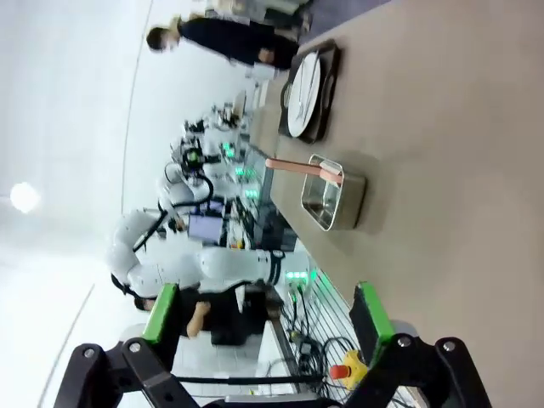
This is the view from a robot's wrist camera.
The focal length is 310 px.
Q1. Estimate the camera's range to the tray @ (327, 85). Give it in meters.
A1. 0.73 meters

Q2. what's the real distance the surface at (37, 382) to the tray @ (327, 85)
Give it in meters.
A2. 3.39 meters

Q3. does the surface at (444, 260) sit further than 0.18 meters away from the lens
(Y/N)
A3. Y

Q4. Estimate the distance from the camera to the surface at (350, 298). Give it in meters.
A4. 0.55 meters

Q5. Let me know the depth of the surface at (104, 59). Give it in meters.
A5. 3.48 meters

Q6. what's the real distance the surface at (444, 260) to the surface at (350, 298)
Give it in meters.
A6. 0.24 meters

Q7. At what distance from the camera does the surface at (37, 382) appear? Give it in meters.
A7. 2.00 meters

